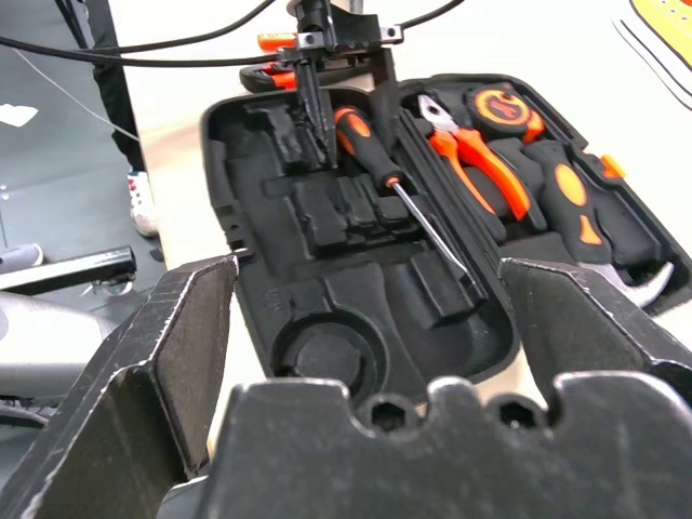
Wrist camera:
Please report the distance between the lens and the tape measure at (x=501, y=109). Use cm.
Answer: 34.8 centimeters.
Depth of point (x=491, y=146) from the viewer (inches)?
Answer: 12.8 inches.
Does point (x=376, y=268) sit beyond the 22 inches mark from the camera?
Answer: No.
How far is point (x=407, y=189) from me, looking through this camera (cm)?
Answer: 29.9 centimeters.
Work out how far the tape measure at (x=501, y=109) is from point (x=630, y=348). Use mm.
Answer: 329 millimeters.
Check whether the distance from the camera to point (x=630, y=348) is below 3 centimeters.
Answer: No.
